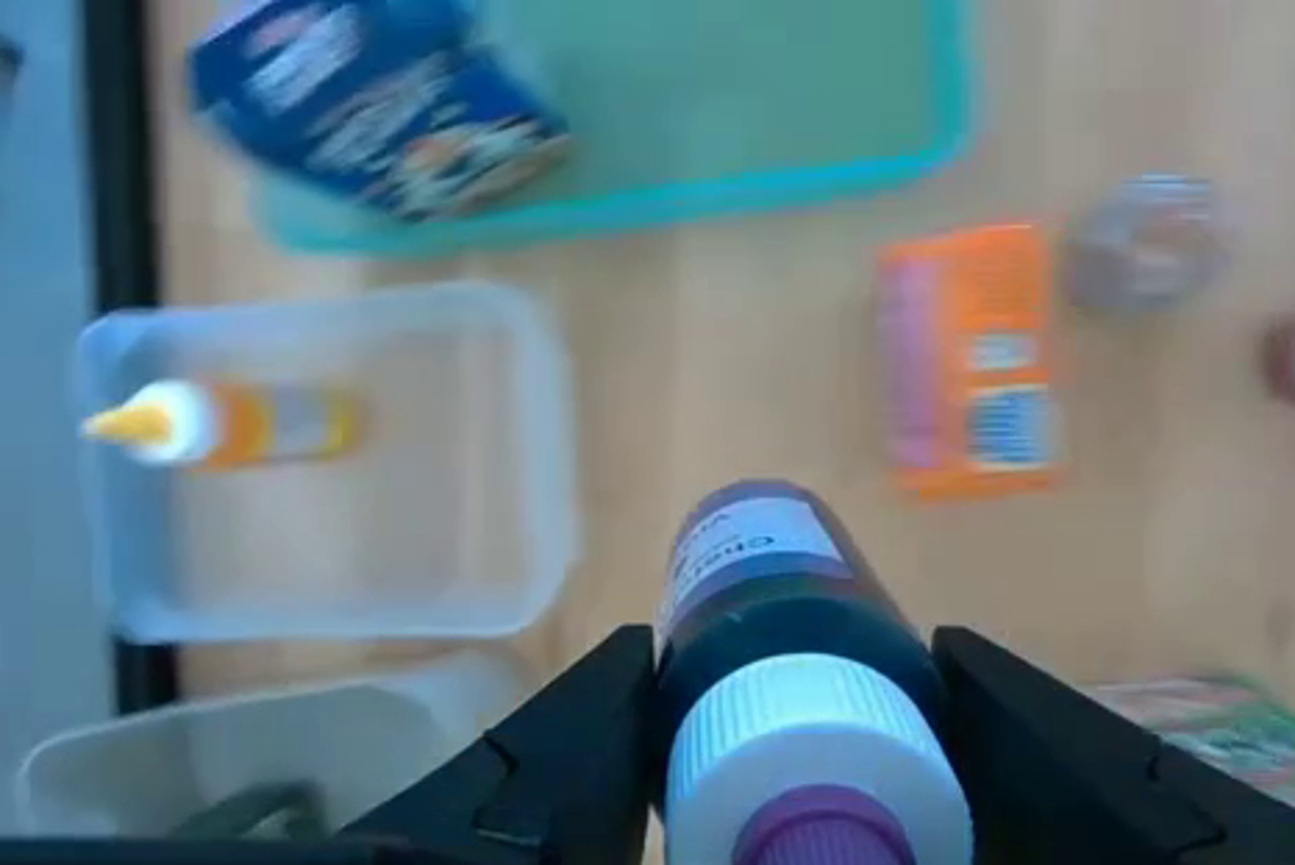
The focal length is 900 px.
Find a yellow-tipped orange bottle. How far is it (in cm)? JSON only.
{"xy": [212, 426], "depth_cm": 31.4}
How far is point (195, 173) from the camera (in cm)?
39.8
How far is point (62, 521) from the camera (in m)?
1.405
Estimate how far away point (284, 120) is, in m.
0.259
